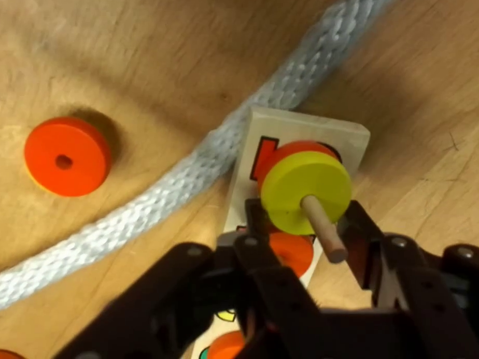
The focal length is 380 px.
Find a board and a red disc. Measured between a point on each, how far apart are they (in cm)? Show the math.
Board: pixel (277, 127), depth ~ 16.0 cm
Red disc: pixel (68, 152), depth ~ 16.5 cm
Difference in the image plane ~ 9.1 cm
Depth difference = 16.5 - 16.0 = 0.5 cm
Straight-line distance = sqrt(difference in the image plane**2 + depth difference**2) = sqrt(9.1**2 + 0.5**2) = 9.1 cm
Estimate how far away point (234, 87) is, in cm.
17.3
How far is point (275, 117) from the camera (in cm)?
15.9
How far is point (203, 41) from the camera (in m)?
0.164
